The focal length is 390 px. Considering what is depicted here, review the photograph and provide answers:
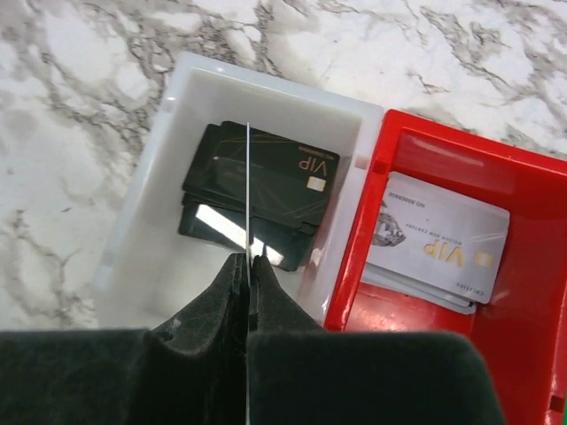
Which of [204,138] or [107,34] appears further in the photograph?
[107,34]

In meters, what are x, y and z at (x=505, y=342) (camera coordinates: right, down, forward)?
(0.132, 0.078, 0.233)

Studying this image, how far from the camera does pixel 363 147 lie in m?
0.21

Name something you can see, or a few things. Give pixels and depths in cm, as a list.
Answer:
- black card (287, 181): 26.4 cm
- white bin (144, 232): 21.6 cm
- grey card (441, 235): 26.0 cm

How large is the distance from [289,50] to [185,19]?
0.290 ft

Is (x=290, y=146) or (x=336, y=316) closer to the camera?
(x=336, y=316)

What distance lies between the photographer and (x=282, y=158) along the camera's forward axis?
0.875ft

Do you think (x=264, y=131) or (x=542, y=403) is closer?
(x=542, y=403)

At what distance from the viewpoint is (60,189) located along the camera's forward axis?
28.0 cm

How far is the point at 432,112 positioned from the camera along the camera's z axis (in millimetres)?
298

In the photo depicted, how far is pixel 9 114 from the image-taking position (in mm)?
289

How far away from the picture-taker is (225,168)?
26.3cm

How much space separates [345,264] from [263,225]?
8.1cm

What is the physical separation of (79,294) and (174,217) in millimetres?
92

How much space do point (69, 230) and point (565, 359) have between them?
1.028 ft

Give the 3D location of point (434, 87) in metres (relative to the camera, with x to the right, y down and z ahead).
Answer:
(0.116, -0.097, 0.302)

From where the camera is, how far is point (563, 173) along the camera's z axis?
20.9 cm

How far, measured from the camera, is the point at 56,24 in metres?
0.30
